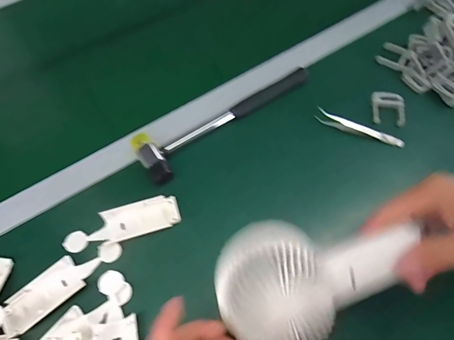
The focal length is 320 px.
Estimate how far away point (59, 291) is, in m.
0.342
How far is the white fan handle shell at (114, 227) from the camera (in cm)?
37.5
